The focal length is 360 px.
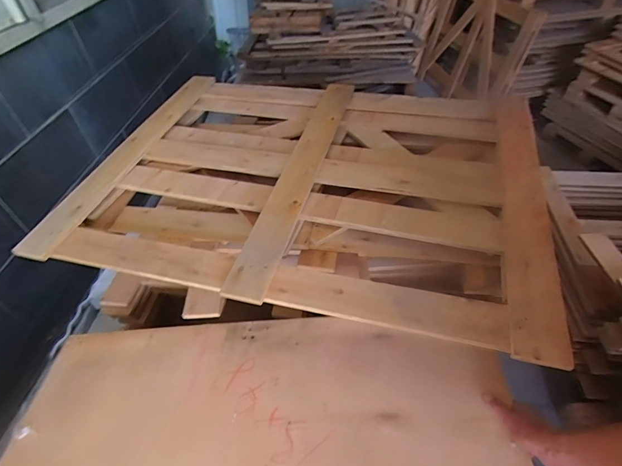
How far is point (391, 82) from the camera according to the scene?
2.71 m

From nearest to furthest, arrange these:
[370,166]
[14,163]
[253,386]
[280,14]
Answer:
1. [253,386]
2. [370,166]
3. [14,163]
4. [280,14]

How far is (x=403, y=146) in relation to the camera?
1018 mm

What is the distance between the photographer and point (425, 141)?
1014 mm

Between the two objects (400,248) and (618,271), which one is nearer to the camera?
(400,248)

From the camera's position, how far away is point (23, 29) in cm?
167.8

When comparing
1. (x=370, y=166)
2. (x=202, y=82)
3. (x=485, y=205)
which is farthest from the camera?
(x=202, y=82)

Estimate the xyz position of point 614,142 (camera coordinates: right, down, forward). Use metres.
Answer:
(1.851, -0.553, 2.196)

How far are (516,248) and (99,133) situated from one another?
92.26 inches

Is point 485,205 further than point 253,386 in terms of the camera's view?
Yes

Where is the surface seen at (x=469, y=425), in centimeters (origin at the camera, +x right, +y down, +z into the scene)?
(26.7, 32.4, 59.1)

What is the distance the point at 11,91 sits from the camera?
1629mm

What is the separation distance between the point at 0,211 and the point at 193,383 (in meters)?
1.42

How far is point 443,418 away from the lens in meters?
0.61

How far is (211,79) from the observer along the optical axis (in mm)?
1263

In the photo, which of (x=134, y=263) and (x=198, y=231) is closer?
(x=134, y=263)

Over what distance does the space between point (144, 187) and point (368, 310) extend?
0.64m

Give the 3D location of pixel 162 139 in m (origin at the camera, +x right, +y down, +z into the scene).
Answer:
(-0.428, -0.270, 1.049)

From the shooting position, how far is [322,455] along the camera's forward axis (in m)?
0.60

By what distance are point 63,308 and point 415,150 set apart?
185.6cm

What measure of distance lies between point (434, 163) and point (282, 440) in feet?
2.33

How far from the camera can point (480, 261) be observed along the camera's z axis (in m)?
0.72

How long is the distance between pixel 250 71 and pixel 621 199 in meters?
2.35
